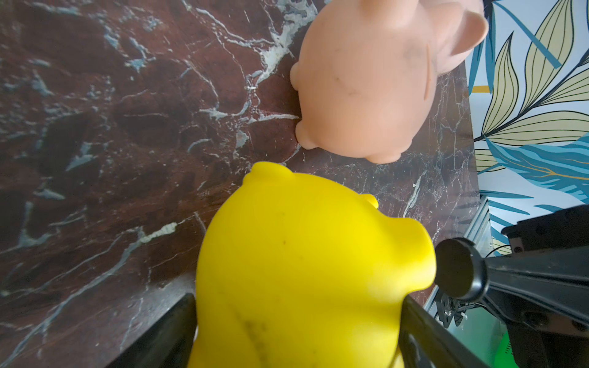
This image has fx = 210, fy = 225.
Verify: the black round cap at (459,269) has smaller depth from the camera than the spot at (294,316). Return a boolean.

False

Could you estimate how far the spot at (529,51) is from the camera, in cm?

Roughly 46.2 centimetres

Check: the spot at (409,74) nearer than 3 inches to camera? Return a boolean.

False

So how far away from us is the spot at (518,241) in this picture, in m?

Roughly 0.171 metres

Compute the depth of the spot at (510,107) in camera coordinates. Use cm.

Roughly 51.5 centimetres

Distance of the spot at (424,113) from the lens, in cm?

Roughly 14.4 centimetres

